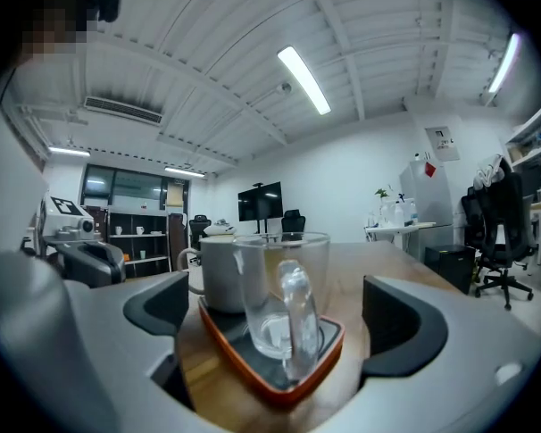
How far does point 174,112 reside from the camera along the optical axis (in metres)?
1.777

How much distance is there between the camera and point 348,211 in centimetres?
219.8

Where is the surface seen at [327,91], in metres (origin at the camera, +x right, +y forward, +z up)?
(0.941, 1.619, 2.054)

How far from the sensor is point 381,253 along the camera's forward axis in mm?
399

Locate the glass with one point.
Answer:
[278,281]

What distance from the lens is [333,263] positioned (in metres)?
0.378

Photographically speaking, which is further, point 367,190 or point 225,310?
point 367,190

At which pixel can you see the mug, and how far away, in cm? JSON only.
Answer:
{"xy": [217, 276], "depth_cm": 14.4}

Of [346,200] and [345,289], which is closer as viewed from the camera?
[345,289]

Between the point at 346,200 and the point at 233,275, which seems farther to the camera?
the point at 346,200

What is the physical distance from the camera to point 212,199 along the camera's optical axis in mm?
4723

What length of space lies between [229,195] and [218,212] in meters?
0.845

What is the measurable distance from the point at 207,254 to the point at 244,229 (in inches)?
141.93

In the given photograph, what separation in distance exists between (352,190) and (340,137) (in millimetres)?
1143

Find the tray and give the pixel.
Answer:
(251, 381)

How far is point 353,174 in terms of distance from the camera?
2.146 metres

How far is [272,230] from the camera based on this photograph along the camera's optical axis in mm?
3053

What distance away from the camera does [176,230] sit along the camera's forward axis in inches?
64.37

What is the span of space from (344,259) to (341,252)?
111 millimetres

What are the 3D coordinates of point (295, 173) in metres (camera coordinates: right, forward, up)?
(0.562, 2.852, 0.944)
